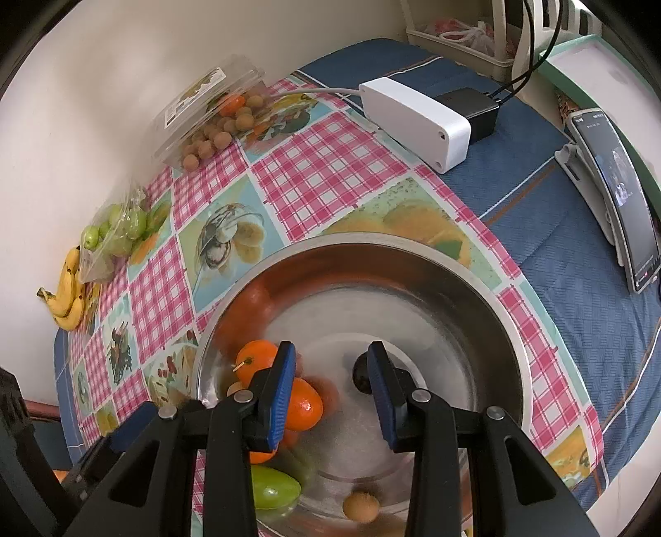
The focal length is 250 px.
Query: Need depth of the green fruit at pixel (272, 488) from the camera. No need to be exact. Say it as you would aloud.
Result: thirteen centimetres
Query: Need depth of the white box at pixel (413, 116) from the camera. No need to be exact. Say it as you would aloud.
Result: sixteen centimetres
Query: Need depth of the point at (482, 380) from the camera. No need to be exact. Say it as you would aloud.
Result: thirteen centimetres
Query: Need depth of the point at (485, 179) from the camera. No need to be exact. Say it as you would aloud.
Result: seventeen centimetres
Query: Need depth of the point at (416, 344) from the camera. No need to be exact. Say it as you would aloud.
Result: sixteen centimetres
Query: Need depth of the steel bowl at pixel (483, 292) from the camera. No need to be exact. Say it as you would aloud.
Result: twelve centimetres
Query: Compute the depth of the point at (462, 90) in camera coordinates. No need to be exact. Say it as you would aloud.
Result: seventeen centimetres
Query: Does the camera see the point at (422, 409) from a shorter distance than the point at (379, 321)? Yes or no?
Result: yes
